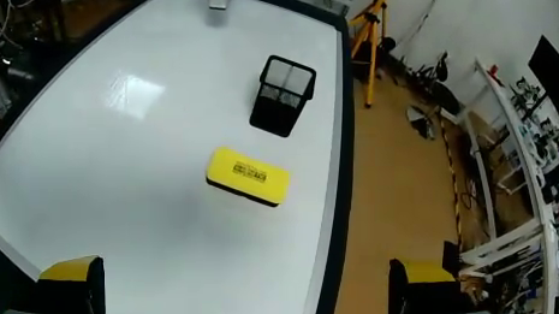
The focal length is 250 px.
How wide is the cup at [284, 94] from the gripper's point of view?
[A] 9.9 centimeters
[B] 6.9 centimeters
B
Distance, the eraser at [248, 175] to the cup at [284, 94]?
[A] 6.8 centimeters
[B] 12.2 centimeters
B
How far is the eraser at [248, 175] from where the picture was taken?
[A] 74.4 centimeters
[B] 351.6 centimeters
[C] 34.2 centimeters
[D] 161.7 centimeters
C
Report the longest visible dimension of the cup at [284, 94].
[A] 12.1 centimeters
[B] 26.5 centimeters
A
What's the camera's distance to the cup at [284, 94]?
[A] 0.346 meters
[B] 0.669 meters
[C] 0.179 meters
A
